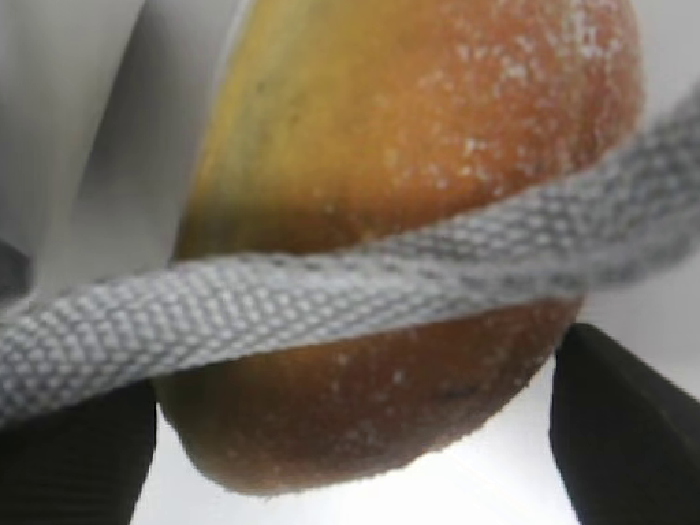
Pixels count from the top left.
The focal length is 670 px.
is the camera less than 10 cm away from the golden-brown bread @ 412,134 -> yes
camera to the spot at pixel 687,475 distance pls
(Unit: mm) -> 78 mm or so.
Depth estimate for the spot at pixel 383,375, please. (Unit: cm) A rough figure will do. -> 9 cm.
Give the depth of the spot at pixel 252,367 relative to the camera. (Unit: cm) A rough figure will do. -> Maybe 9 cm.
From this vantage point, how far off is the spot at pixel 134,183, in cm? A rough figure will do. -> It's 17 cm away.
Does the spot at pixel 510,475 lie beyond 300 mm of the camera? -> no
